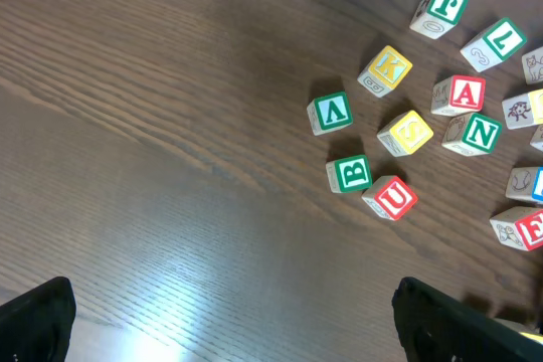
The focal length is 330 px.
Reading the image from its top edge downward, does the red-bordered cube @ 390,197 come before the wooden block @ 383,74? no
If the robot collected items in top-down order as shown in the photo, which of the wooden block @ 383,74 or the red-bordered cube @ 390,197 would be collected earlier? the wooden block
